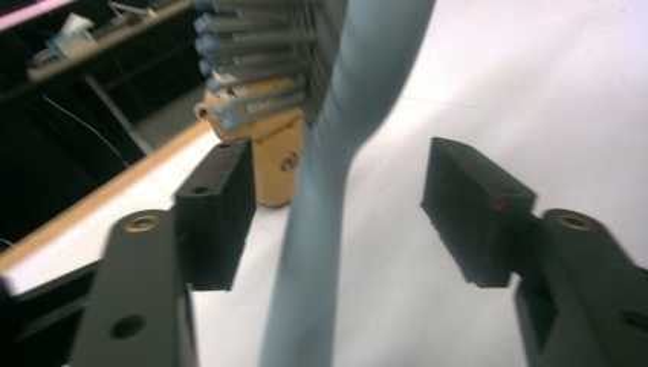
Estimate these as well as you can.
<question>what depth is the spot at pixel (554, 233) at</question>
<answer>Maybe 7.0 centimeters.</answer>
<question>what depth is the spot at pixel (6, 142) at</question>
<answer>Maybe 127.0 centimeters.</answer>
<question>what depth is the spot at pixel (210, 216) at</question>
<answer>Maybe 7.7 centimeters.</answer>
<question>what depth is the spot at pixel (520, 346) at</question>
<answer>Maybe 13.7 centimeters.</answer>
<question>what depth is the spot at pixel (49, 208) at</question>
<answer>Maybe 147.5 centimeters.</answer>
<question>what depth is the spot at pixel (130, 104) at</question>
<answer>Maybe 147.2 centimeters.</answer>
